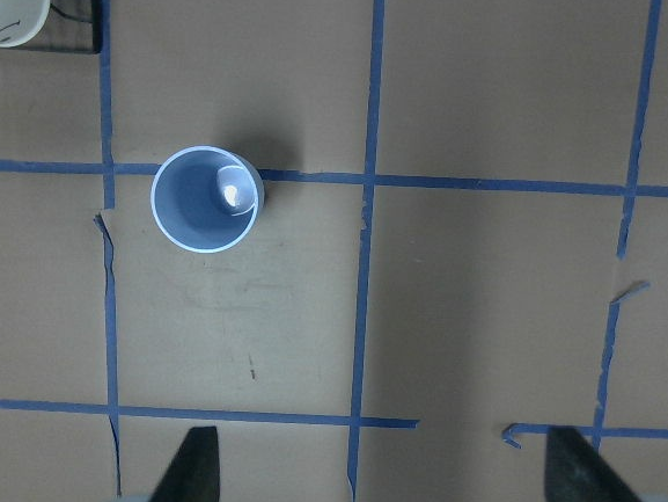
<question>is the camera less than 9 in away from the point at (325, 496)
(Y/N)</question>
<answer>N.</answer>
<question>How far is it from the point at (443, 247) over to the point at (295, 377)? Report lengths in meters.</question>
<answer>Around 0.192 m, point to point.</answer>
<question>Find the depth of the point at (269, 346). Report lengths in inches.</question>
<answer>Maybe 20.6 in.</answer>
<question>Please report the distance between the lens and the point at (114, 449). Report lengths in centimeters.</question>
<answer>54.7 cm.</answer>
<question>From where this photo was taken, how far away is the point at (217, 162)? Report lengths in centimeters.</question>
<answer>Its depth is about 47.6 cm.</answer>
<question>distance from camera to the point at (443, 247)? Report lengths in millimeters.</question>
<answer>About 503 mm.</answer>
